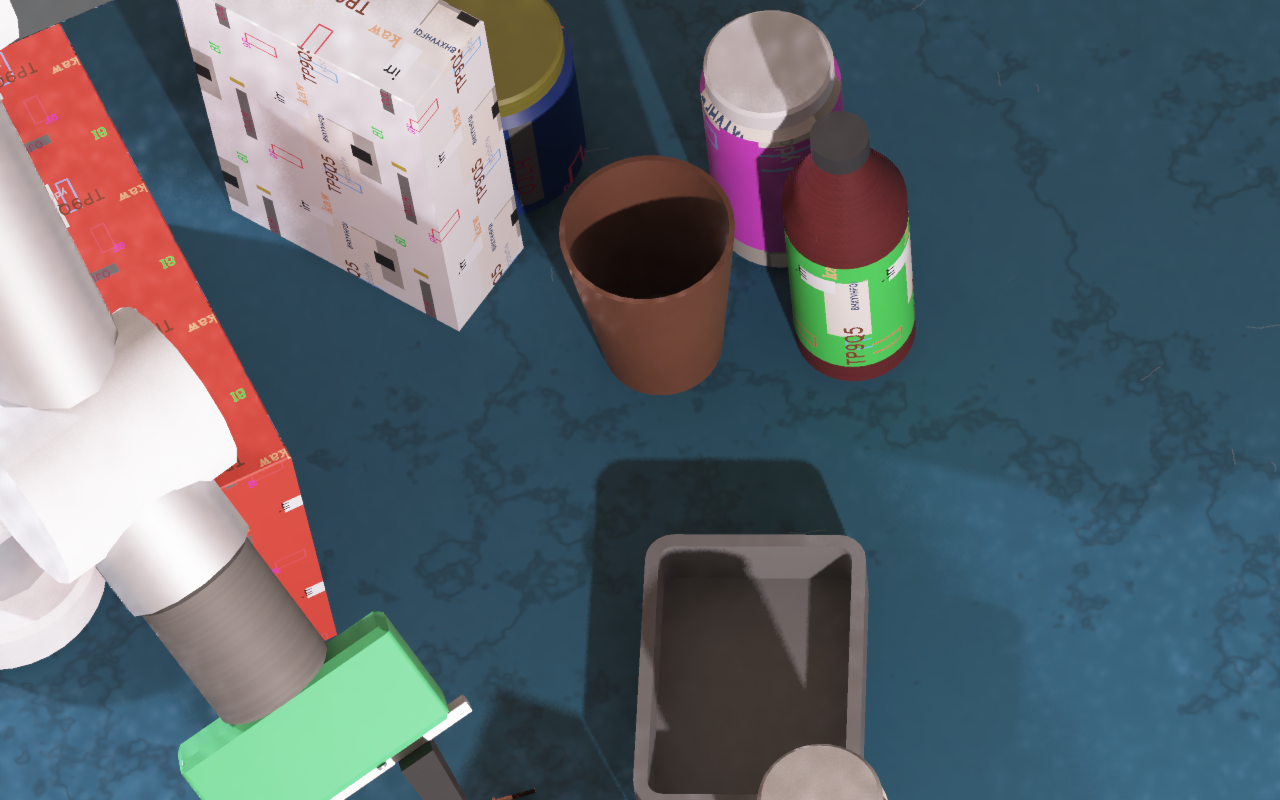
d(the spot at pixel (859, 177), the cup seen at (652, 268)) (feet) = 0.6
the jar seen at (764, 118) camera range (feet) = 9.4
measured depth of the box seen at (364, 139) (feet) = 9.4
